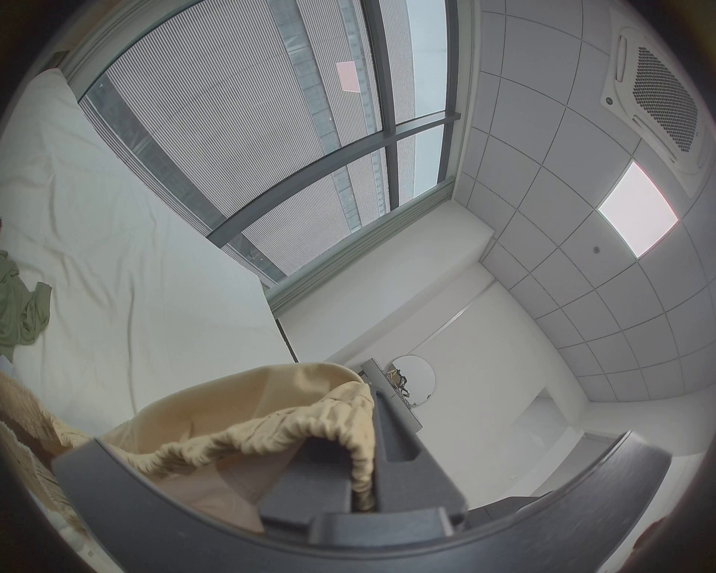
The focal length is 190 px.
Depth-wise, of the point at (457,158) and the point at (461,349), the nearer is the point at (457,158).
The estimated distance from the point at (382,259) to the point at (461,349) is 1.61 m.
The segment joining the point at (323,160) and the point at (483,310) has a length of 2.72 m.
